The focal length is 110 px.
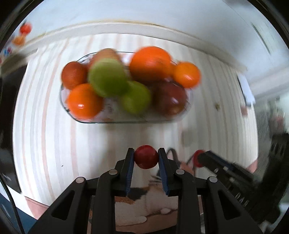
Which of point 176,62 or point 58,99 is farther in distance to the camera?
point 176,62

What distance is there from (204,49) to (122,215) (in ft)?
1.930

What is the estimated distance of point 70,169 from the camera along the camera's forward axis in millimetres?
173

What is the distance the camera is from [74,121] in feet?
0.629

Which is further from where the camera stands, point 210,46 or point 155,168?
point 210,46

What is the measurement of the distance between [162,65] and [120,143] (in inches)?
6.50

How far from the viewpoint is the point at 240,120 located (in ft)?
1.088

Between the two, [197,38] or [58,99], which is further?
[197,38]

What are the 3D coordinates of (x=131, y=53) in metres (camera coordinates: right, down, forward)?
(-0.033, -0.167, 0.229)

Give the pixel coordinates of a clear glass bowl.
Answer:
(126,121)

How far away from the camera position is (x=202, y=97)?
284 mm

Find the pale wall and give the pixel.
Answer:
(144, 16)

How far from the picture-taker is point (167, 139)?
235mm

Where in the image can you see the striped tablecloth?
[45, 135]

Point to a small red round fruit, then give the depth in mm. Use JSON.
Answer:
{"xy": [146, 157], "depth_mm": 109}

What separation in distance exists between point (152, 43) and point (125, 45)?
0.086m

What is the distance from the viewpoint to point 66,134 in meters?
0.183

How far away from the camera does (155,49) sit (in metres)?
0.178

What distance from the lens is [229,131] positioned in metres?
0.299

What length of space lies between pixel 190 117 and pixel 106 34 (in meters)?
0.346

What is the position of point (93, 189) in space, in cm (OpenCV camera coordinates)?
(-3.7, 4.8, 6.2)
